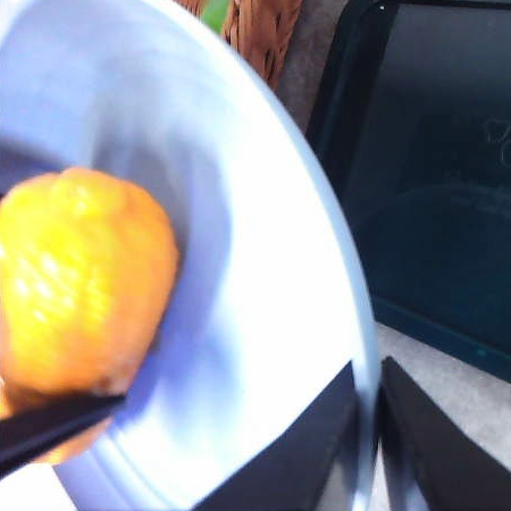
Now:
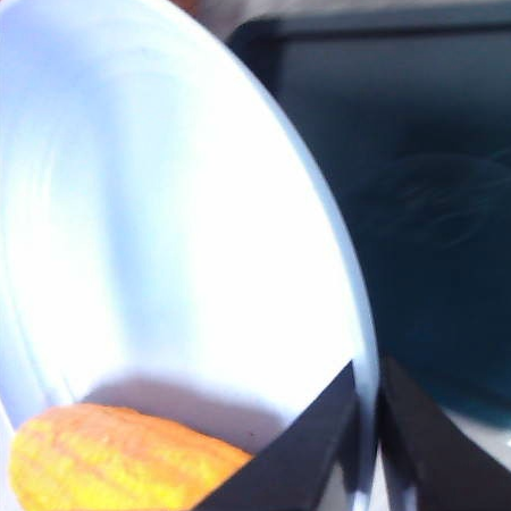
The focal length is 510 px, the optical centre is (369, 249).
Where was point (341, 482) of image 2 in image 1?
on the gripper
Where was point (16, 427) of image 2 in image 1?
hidden
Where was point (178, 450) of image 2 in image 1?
hidden
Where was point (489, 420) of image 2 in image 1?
out of view
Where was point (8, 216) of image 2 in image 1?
hidden
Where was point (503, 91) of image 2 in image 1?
out of view
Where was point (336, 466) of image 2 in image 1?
on the gripper
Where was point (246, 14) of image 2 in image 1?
out of view
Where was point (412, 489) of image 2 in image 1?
on the gripper
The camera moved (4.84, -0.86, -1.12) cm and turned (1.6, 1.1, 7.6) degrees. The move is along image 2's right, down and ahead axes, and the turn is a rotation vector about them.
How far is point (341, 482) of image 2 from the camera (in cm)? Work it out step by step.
In image 1: it moves with the camera, so can't triangulate
Estimated depth ≈ 8.6 cm
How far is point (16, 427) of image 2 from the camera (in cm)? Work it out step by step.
In image 1: hidden, so can't triangulate
Estimated depth ≈ 20.7 cm
